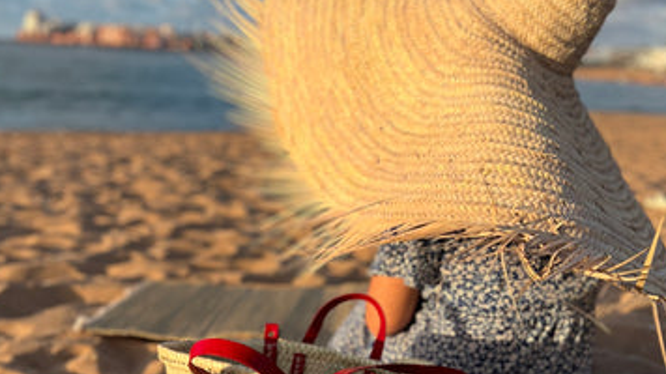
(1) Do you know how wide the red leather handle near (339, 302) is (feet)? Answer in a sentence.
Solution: The red leather handle near (339, 302) measures 0.4 ft across.
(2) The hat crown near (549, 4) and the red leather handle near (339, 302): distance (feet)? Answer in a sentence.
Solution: The direct distance between the hat crown near (549, 4) and the red leather handle near (339, 302) works out to 1.9 ft.
